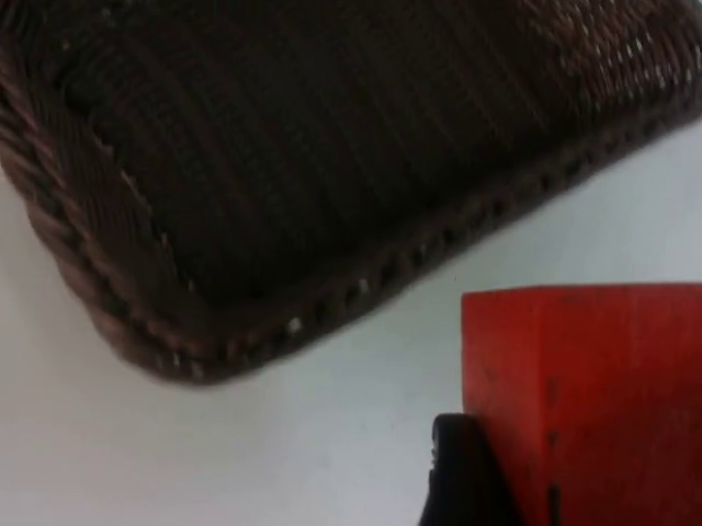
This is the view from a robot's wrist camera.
Estimate the depth separation of the surface at x=30, y=180 relative to the red cube located at x=581, y=396. In centimetres, please. 12.3 centimeters
what is distance of the surface at x=670, y=111 to the camera
In centimetres, please. 28.9 centimeters
Which lies at a shorter distance from the camera: the surface at x=671, y=502 or the surface at x=495, y=76? the surface at x=671, y=502
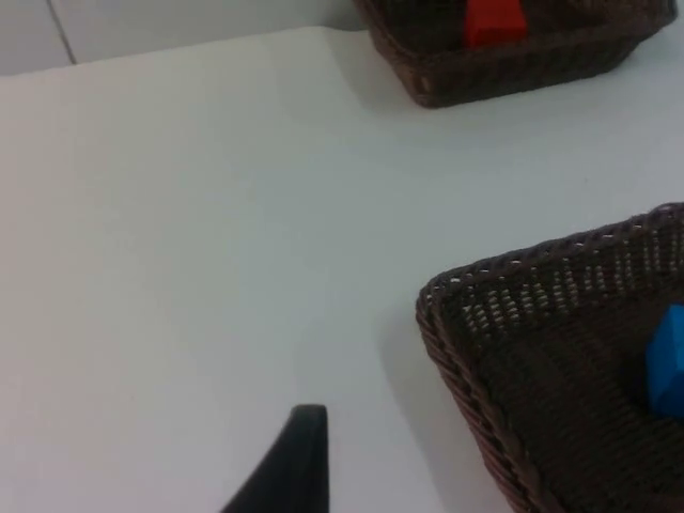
what is distance of the red cube located at x=495, y=22 to the camera
In centimetres, please. 62.3 centimeters
Which lies at a shorter distance from the camera: the blue cube located at x=667, y=358 or the surface at x=121, y=15? the blue cube located at x=667, y=358
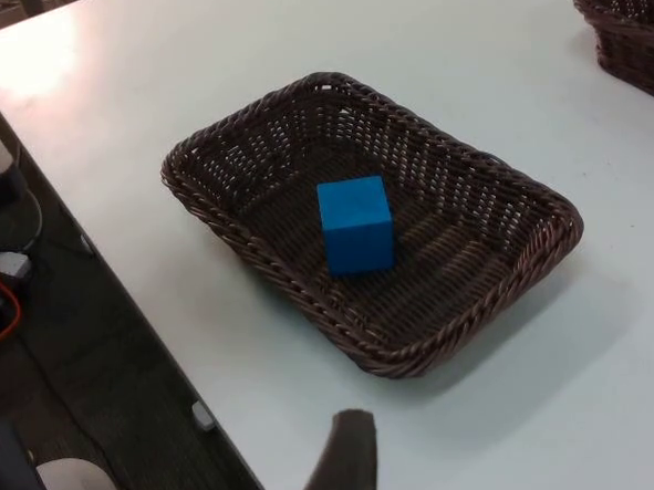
what is distance of the blue cube located at x=357, y=222 to the camera
In centimetres, please. 47.5 centimeters
Which lies at a shorter distance from the camera: the dark floor located at x=60, y=354 or the surface at x=257, y=159? the surface at x=257, y=159
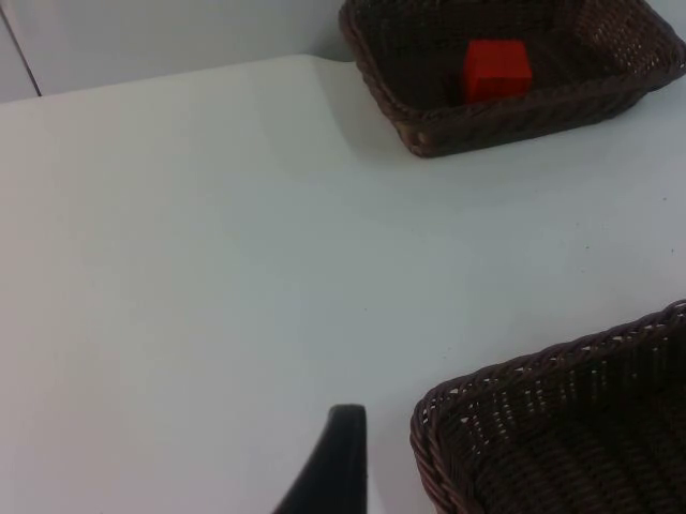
what is distance of the red cube located at x=495, y=70 to the camera
In centimetres, please. 57.9 centimeters
Which lies at a shorter distance from the camera: the surface at x=299, y=302 or the surface at x=308, y=127? the surface at x=299, y=302
